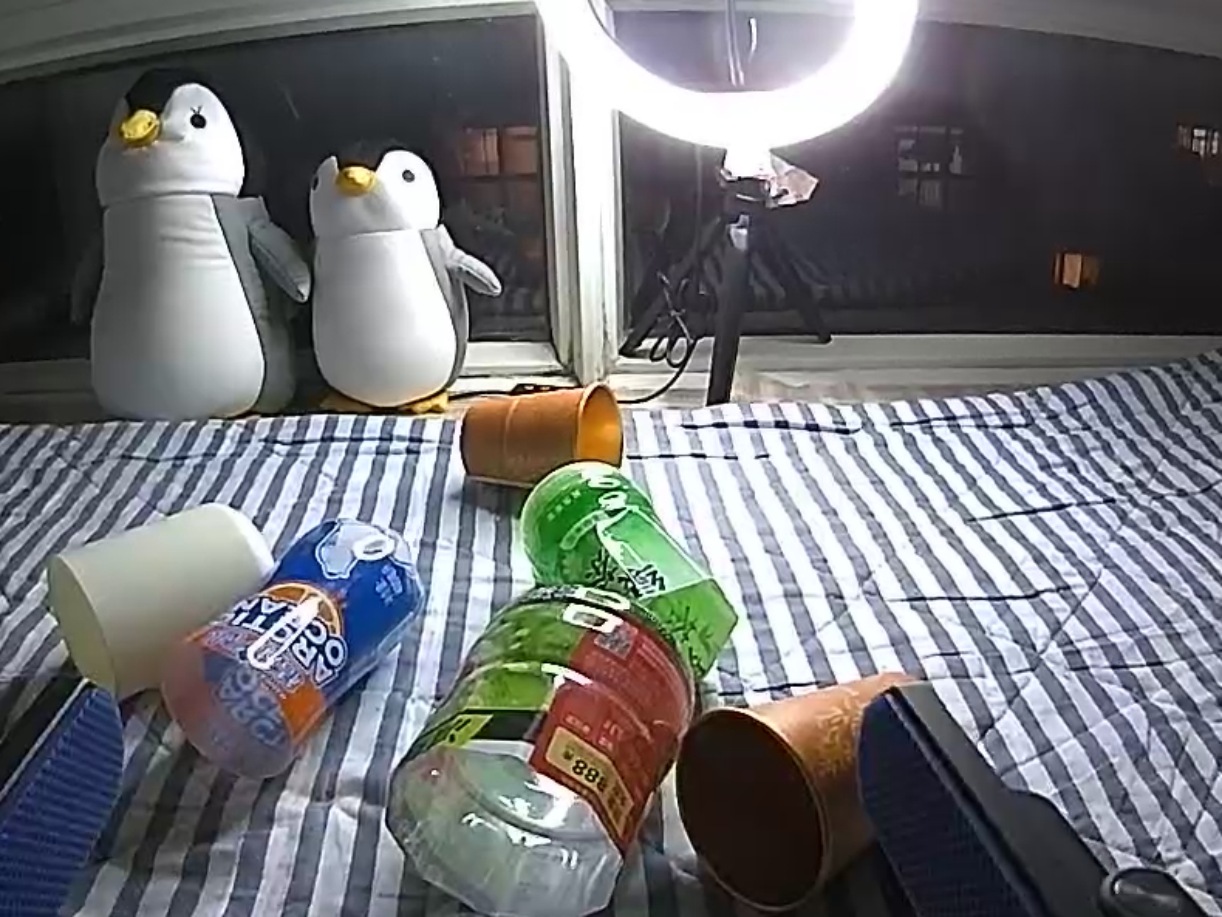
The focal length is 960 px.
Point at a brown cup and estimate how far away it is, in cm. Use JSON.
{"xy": [520, 439], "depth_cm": 55.9}
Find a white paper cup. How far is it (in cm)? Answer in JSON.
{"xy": [133, 593], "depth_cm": 39.1}
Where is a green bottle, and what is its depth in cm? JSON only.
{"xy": [588, 523], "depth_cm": 43.2}
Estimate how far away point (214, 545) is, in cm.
42.5
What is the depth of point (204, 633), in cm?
35.5
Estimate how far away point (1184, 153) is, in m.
0.710
